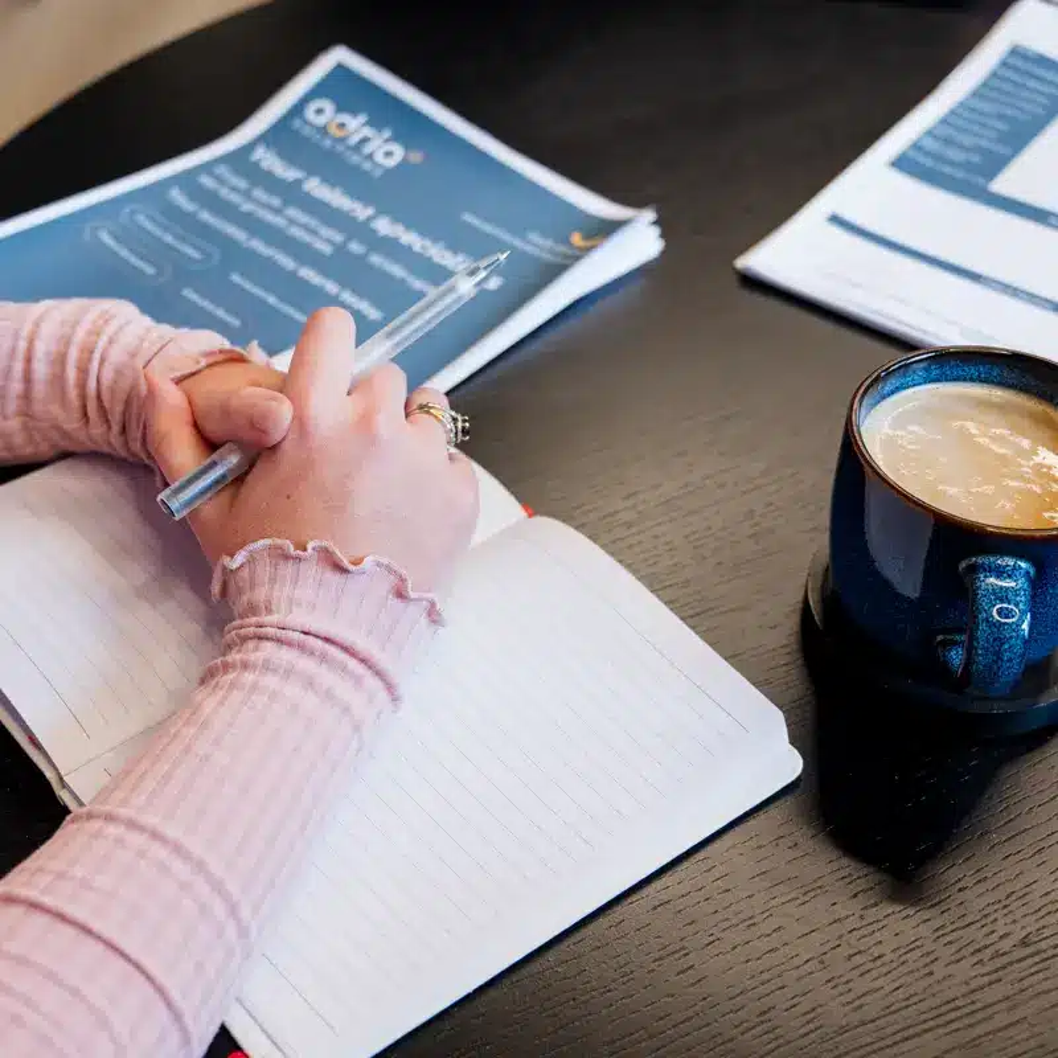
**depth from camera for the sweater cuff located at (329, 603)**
It's about 68.6 cm away.

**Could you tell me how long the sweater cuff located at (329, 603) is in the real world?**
I make the sweater cuff located at (329, 603) about 8.2 cm.

